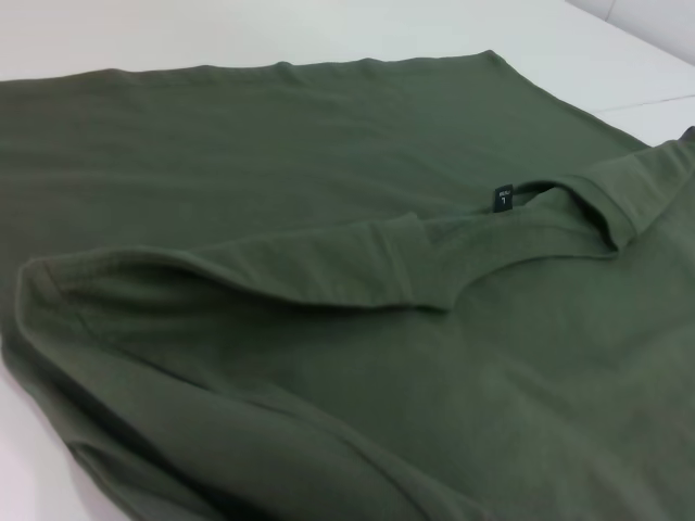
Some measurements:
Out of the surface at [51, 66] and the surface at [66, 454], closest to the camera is the surface at [66, 454].
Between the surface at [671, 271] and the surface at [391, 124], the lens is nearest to the surface at [671, 271].
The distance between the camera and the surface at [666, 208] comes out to 483 millimetres.
